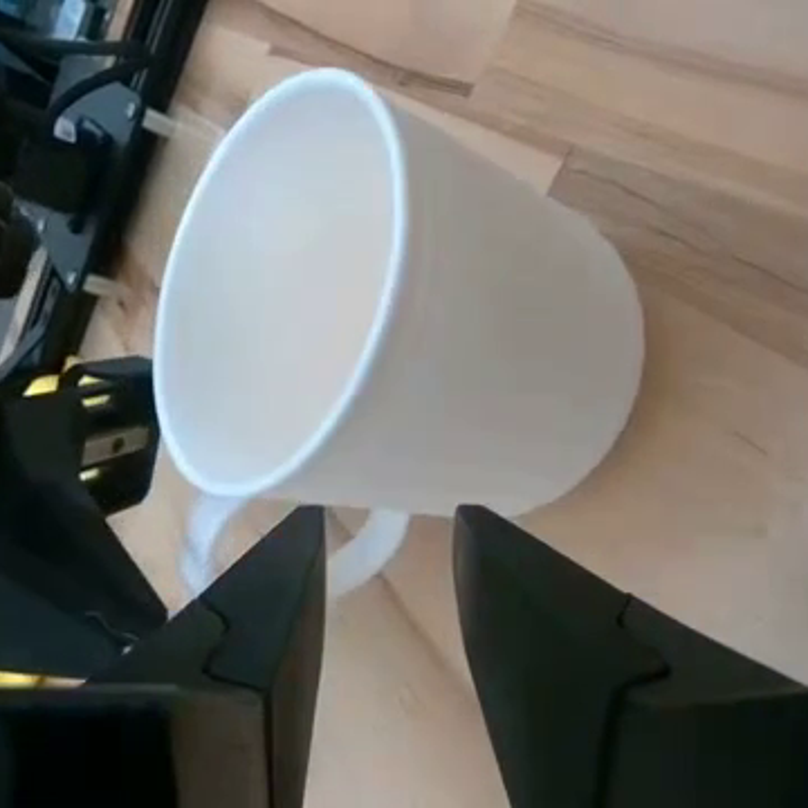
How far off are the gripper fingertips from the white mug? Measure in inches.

1.1 in

